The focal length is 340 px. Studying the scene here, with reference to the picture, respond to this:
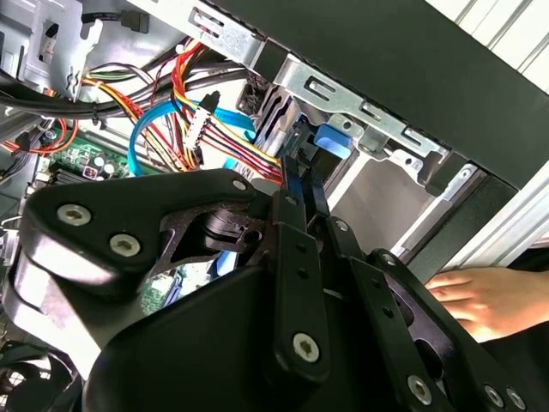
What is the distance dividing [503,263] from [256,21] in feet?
1.450

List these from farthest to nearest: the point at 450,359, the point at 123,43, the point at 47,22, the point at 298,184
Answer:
the point at 123,43 > the point at 47,22 > the point at 298,184 > the point at 450,359

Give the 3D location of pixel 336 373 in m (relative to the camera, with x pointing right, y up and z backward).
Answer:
(0.014, -0.036, -0.072)

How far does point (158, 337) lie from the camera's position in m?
0.062

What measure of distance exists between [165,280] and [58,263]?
1.074 feet

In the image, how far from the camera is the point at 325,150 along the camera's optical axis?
160 mm

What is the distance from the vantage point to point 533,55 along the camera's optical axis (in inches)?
11.61

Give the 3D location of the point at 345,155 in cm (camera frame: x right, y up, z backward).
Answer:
(3.2, 2.2, -15.4)

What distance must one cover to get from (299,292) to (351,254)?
0.039m

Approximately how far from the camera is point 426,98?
130 mm

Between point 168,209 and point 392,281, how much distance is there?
0.076 meters

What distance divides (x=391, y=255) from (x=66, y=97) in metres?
0.238

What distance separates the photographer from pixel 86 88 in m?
0.247

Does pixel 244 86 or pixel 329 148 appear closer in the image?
pixel 329 148

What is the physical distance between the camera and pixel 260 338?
0.071 metres

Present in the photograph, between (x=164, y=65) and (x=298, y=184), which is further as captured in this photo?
(x=164, y=65)

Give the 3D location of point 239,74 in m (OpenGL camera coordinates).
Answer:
(-0.022, 0.084, -0.220)

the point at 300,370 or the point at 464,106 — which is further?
the point at 464,106

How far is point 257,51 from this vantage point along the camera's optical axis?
12.3 centimetres

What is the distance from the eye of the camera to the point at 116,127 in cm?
29.7

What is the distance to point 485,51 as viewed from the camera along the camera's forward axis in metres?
0.123

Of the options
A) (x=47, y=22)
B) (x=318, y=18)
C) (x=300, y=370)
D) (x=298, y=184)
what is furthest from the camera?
(x=47, y=22)

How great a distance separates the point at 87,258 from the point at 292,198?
0.235 ft
